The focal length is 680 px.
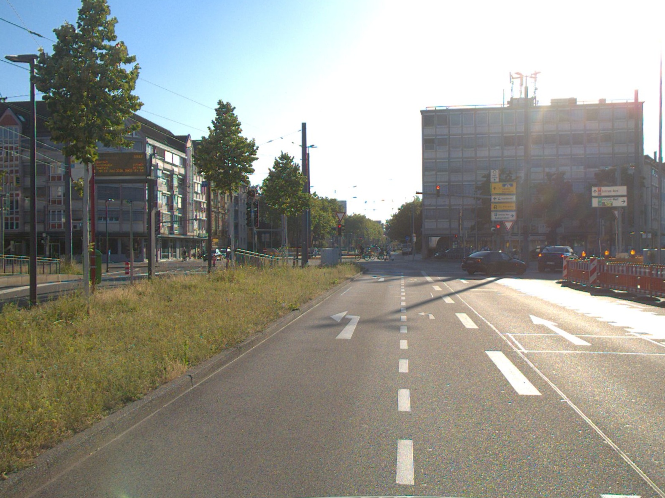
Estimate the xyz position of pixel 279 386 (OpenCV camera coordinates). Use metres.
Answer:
(-0.57, 1.44, 7.52)

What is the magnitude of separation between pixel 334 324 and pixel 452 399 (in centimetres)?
678

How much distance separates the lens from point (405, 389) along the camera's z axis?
7.33 m

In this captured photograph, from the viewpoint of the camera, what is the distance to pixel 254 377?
8022mm

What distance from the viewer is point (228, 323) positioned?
1171cm

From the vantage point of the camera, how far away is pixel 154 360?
7401mm

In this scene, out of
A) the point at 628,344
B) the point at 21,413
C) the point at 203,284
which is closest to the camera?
the point at 21,413

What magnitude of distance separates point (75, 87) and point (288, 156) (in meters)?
20.5

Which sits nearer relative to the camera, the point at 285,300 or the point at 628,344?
the point at 628,344

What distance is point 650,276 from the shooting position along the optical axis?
2163 centimetres

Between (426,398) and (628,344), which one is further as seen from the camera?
(628,344)

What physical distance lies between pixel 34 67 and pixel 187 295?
5.97 meters

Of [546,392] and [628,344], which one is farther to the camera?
[628,344]

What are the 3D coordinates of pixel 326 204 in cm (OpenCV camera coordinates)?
(-44, -319, 5091)

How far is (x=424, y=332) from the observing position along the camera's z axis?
40.3 feet

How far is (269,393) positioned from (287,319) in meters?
6.25

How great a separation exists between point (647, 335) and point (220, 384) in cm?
828

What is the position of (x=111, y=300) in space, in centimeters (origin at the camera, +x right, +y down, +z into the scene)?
(-444, 98, 1391)

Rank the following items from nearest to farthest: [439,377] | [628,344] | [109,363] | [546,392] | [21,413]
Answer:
[21,413], [109,363], [546,392], [439,377], [628,344]

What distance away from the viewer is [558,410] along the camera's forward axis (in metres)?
6.49

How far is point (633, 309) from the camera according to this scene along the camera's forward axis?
17.5 metres

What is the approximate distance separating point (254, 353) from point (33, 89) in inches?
272

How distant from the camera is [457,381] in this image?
7.83 m
